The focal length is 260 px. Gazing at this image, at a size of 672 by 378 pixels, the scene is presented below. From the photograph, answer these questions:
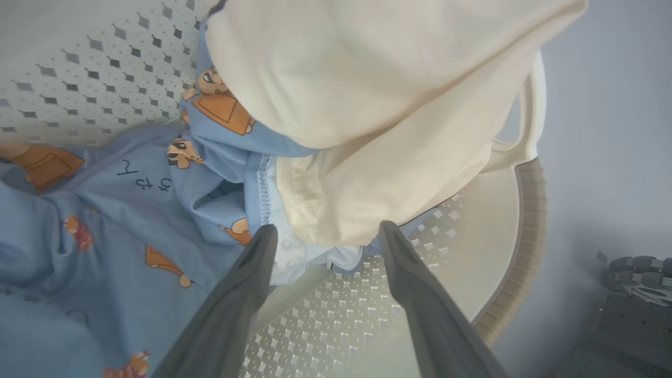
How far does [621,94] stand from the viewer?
0.371 metres

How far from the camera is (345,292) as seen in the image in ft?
0.614

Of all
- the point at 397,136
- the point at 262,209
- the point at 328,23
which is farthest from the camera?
the point at 262,209

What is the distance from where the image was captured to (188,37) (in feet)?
0.456

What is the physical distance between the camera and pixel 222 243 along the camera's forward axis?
6.70 inches

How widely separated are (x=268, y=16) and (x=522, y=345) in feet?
1.392

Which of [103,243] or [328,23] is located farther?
[103,243]

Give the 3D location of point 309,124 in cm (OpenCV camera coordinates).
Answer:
(-1.1, -2.6, 11.4)

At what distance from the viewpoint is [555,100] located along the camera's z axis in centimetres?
32.8

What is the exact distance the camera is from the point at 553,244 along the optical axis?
31.8cm

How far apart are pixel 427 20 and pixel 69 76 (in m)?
0.158

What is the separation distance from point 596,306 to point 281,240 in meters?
0.461

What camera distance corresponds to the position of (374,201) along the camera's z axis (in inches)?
5.00

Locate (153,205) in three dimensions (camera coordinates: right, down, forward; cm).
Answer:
(-11.0, 1.4, 15.7)

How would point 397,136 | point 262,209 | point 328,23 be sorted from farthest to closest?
point 262,209
point 397,136
point 328,23

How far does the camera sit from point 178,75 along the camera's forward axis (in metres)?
0.158

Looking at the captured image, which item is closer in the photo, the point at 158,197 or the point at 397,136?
the point at 397,136

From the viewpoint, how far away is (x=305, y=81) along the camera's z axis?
0.100m

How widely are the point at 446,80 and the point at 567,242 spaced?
366 mm

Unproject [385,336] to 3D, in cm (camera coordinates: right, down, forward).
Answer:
(2.9, 8.6, 14.5)

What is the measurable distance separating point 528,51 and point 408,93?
0.132ft

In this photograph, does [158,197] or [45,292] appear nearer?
[45,292]
